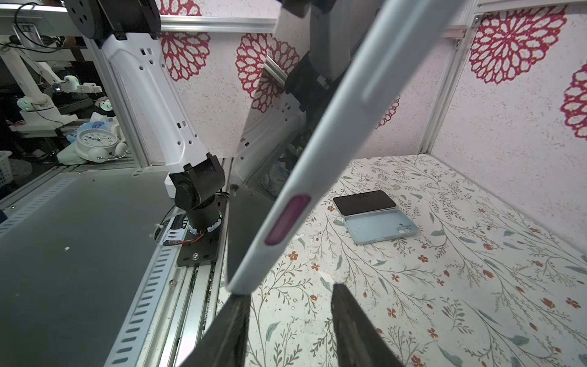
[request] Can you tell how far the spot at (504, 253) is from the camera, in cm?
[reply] 40.5
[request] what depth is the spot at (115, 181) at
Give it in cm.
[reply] 60.1
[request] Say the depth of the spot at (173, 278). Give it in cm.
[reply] 35.4
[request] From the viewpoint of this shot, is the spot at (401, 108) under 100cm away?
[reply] yes
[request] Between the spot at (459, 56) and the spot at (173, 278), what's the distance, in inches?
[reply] 37.6
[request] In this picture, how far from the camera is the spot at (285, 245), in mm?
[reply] 65
